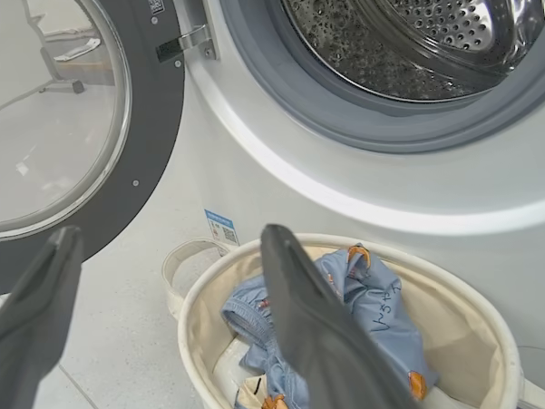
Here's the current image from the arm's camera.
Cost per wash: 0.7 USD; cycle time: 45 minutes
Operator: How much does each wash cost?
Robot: 0.7 USD
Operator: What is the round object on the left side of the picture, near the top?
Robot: The open washing machine door
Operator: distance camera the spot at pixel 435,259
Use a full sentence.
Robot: The estimated depth of the spot at pixel 435,259 from the camera is 51.3 cm.
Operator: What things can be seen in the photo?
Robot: A front-loading washing machine with its door open, a cream basket holding blue printed clothes, and two dark gripper fingers.
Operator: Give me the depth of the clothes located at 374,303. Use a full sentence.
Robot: Relative to the camera, the clothes located at 374,303 sits at a depth of 50.6 cm.
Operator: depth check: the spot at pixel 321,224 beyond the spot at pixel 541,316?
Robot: yes
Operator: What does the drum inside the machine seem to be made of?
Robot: Shiny metal
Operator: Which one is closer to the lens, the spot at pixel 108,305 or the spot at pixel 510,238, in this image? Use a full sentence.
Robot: Between the spot at pixel 108,305 and the spot at pixel 510,238, the one more in the foreground is the spot at pixel 510,238.
